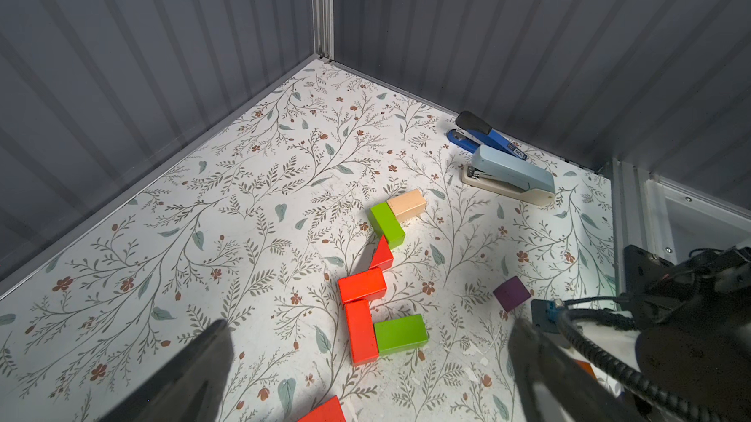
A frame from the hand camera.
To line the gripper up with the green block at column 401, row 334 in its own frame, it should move 4 centimetres to the right and 22 centimetres down.
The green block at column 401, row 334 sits 27 centimetres from the gripper's fingertips.
